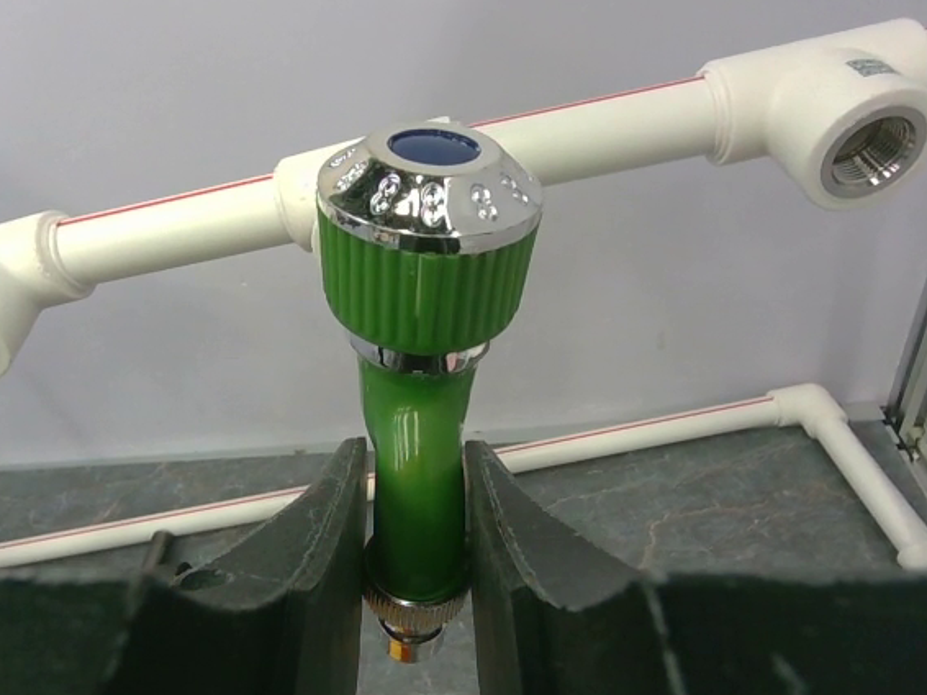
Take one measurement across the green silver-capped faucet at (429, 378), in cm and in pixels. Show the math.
Real size ≈ 10.3 cm
Edges: (429, 123), (429, 653)
Apparent size = 653 − 123 = 530 px
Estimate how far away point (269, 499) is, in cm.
61.9
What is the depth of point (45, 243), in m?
0.222
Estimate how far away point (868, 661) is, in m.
0.031
